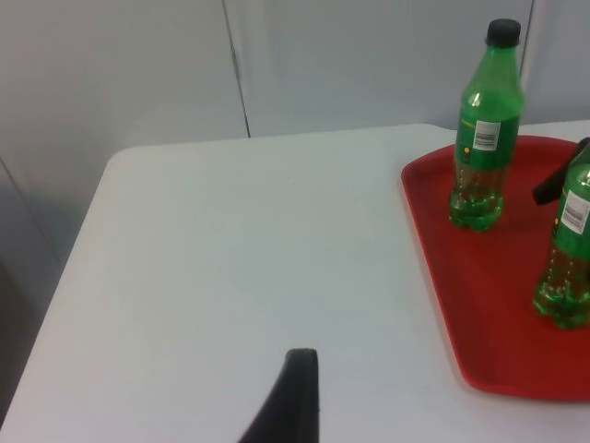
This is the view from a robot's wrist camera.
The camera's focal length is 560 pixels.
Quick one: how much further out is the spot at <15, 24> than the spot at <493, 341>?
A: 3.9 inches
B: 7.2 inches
B: 7.2 inches
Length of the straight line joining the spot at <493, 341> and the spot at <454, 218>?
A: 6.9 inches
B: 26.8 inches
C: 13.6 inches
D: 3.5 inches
A: 6.9 inches
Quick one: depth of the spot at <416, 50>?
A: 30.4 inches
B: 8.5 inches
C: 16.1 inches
A: 30.4 inches
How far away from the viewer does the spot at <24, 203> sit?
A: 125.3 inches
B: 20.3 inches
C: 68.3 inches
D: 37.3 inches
D: 37.3 inches
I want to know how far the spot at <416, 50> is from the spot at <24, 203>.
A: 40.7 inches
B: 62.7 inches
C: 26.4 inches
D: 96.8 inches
C: 26.4 inches
